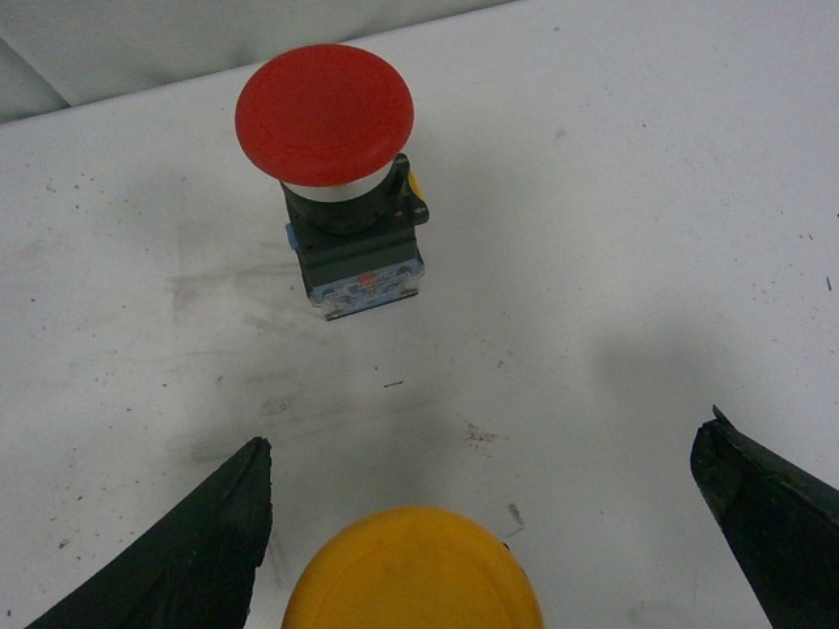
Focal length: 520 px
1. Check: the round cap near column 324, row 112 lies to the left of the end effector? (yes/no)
Yes.
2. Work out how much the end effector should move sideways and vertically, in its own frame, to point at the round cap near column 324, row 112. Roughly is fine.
Left by 0.03 m / up by 0.05 m.
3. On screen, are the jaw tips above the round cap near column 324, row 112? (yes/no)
No.
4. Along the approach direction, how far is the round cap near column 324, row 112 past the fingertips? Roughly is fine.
Around 0.04 m.
